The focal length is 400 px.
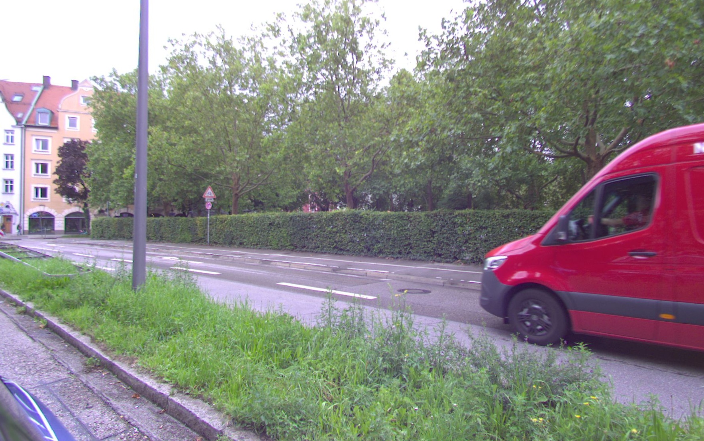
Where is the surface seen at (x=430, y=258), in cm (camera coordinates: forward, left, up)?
(1464, -289, -136)

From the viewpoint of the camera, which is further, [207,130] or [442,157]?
[207,130]

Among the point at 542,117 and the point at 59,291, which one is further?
the point at 542,117

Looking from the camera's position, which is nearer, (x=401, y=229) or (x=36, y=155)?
(x=401, y=229)

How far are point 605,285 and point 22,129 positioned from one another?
250ft

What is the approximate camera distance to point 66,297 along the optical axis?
669 centimetres

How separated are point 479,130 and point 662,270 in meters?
11.1

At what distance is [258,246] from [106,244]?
16459mm

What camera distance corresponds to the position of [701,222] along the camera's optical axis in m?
4.08

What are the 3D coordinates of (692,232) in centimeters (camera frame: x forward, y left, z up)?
(393, -338, -12)

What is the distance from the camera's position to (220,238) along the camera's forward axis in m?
24.4

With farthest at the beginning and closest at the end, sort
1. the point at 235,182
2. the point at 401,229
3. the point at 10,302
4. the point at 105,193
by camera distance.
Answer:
the point at 105,193, the point at 235,182, the point at 401,229, the point at 10,302

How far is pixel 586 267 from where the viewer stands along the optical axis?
4.55 metres

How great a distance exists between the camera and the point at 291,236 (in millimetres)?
19766

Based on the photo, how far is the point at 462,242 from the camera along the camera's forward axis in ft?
45.1

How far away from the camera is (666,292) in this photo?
4.04 metres

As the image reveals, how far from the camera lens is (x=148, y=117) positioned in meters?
6.23

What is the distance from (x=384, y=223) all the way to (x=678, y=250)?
12.1m

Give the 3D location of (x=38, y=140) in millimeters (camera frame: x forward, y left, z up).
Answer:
(59841, 46993, 11597)

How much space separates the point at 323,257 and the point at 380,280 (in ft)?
19.9

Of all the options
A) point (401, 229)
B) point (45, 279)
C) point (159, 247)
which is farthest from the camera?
point (159, 247)

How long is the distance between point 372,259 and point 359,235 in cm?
146

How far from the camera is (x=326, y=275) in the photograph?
478 inches
